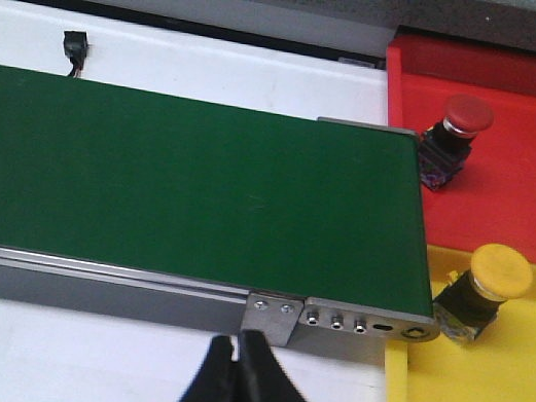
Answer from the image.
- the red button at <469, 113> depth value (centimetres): 38.5
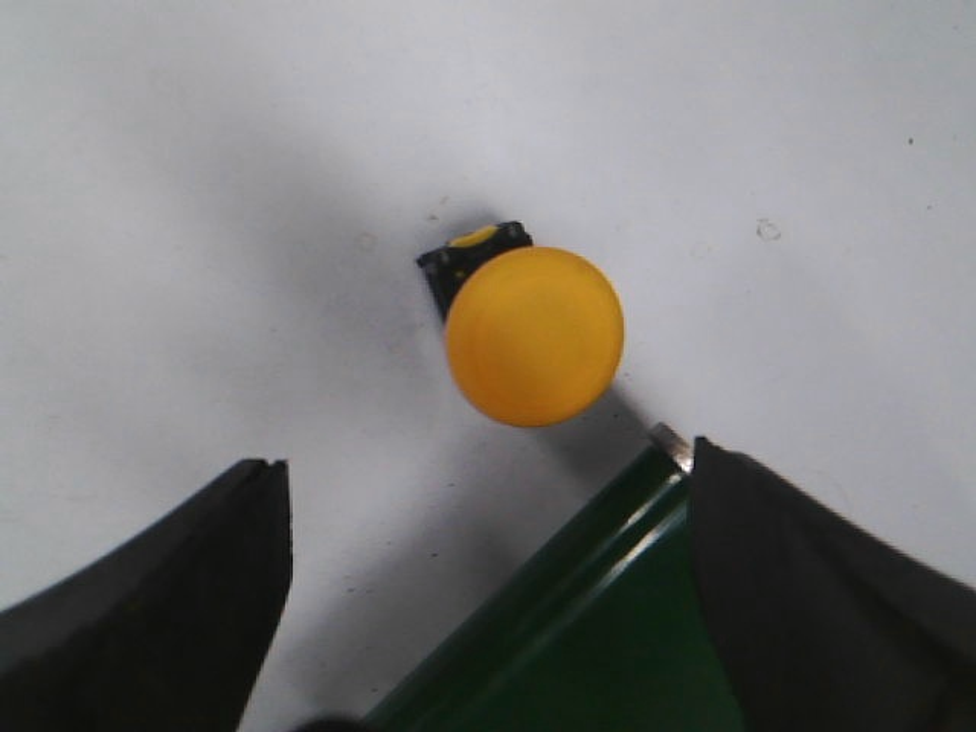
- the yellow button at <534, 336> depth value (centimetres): 15.7
